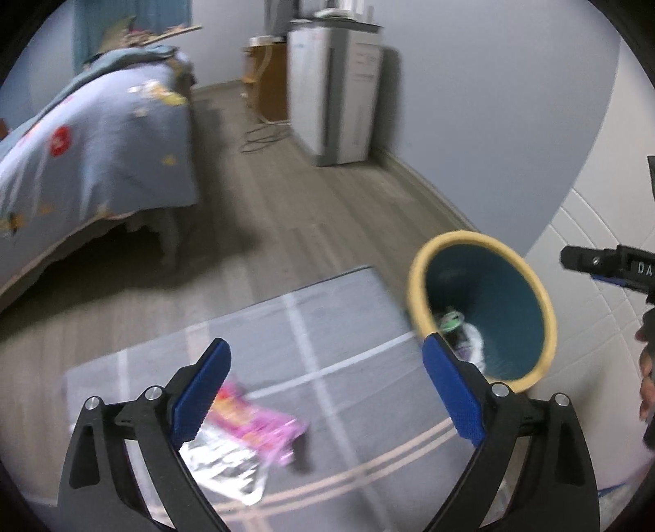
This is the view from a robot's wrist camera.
Which is farther away in this picture, the spot at pixel 217,93 or the spot at pixel 540,314?
A. the spot at pixel 217,93 B. the spot at pixel 540,314
=> A
From where the camera sits, does the spot at pixel 287,262 lie nearer than the spot at pixel 214,202?
A. No B. Yes
=> B
In terms of distance from the camera, does the spot at pixel 242,91 exceed the spot at pixel 460,134?
A. Yes B. No
=> A
The spot at pixel 175,291 is how far from the camera?
A. 119.0 cm B. 56.5 cm
=> B
